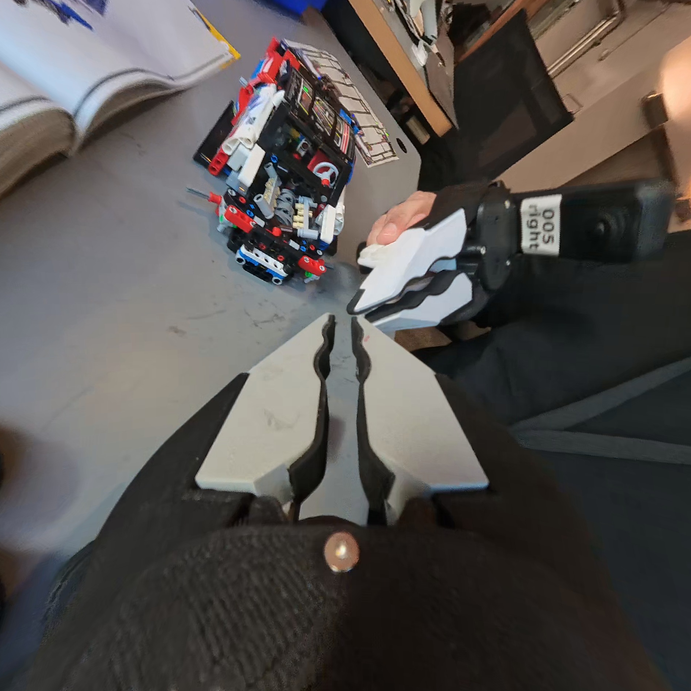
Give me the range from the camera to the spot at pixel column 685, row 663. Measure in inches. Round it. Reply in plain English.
Measured from the camera, the spot at pixel column 685, row 663 is 6 inches away.

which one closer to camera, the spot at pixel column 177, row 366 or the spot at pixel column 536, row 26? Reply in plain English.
Of the two, the spot at pixel column 177, row 366 and the spot at pixel column 536, row 26, the one nearest the camera is the spot at pixel column 177, row 366.

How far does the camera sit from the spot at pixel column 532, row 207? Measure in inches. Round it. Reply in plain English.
The distance from the camera to the spot at pixel column 532, row 207 is 8 inches.

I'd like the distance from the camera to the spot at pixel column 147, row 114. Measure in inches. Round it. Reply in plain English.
The scene depth at the spot at pixel column 147, row 114 is 9 inches.

